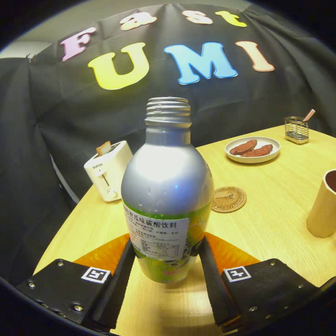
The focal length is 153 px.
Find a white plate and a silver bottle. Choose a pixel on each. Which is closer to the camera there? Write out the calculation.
White plate: pixel (252, 156), depth ≈ 40.6 cm
Silver bottle: pixel (167, 186), depth ≈ 7.7 cm
Compare the depths: 7.7 < 40.6
Answer: silver bottle
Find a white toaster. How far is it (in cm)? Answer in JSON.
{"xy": [107, 170], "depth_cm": 39.7}
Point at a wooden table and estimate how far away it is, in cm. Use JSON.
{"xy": [275, 233], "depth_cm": 19.4}
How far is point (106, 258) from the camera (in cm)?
8.9
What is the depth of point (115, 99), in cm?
60.7
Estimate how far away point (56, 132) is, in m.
0.644
